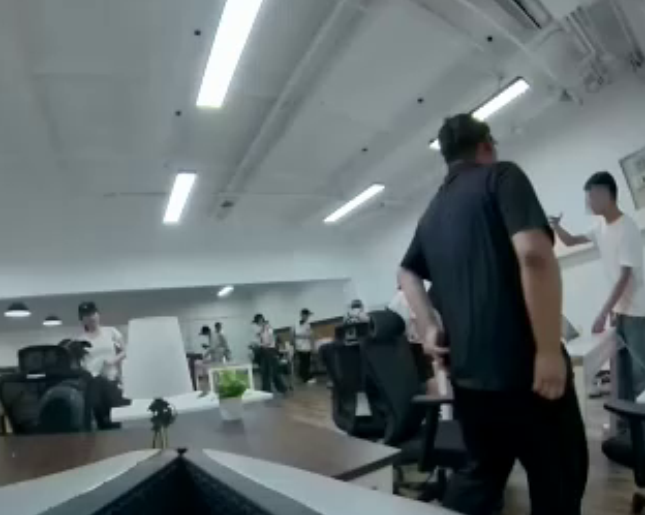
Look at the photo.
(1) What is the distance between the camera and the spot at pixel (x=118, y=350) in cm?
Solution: It's 221 cm away.
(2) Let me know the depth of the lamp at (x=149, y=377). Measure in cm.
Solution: That's 52 cm.
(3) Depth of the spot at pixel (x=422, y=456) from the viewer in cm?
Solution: Its depth is about 131 cm.
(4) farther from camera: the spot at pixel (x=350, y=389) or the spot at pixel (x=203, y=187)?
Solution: The spot at pixel (x=203, y=187) is the more distant one.
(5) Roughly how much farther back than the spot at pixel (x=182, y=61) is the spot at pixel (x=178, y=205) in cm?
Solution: My estimate is 92 cm.
